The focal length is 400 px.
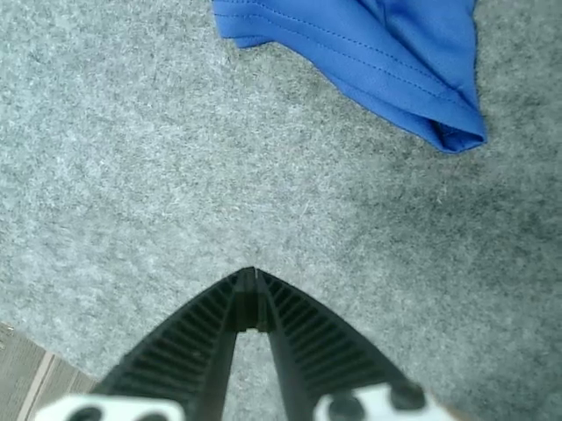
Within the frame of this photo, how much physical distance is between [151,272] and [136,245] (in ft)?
0.059

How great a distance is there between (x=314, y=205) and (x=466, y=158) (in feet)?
0.252

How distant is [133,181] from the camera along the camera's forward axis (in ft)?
0.745

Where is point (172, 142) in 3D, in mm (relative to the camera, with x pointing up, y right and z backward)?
(38, -59, -221)

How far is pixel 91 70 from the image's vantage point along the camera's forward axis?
0.746 feet

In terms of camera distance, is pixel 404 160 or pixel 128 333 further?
pixel 128 333

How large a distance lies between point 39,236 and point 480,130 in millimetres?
249

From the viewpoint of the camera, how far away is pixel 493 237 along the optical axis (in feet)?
0.631

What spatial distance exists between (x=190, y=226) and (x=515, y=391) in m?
0.187

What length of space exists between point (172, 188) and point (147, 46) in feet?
0.261

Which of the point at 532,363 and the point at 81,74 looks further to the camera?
the point at 81,74

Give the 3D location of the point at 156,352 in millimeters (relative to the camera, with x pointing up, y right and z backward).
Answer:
(-33, -29, -94)

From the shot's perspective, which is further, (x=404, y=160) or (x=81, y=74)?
(x=81, y=74)

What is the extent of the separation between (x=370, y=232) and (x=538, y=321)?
0.294ft

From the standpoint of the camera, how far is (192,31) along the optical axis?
214 mm

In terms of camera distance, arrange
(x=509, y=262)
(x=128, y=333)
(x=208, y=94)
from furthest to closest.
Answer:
(x=128, y=333) > (x=208, y=94) > (x=509, y=262)

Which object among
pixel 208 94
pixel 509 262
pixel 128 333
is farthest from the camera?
pixel 128 333

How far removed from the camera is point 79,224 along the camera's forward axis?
23.6 cm

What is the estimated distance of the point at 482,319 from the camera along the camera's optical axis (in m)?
0.196

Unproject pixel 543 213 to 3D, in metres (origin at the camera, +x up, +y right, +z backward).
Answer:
(-0.001, 0.124, -0.187)

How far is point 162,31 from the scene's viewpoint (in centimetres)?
21.7

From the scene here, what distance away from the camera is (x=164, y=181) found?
224 millimetres

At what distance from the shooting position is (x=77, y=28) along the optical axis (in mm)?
227
